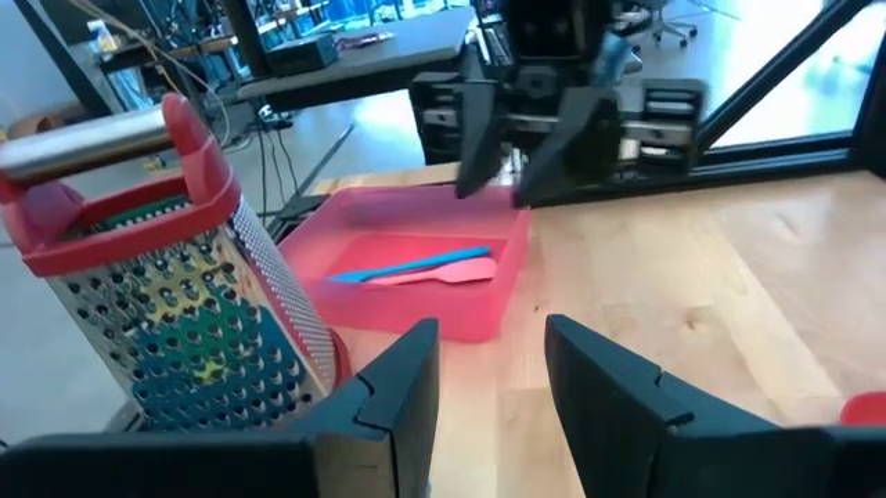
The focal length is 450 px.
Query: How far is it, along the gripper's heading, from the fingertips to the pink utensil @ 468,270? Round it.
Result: 36cm
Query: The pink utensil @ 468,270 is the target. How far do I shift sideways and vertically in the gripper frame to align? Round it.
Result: right: 1cm and down: 13cm
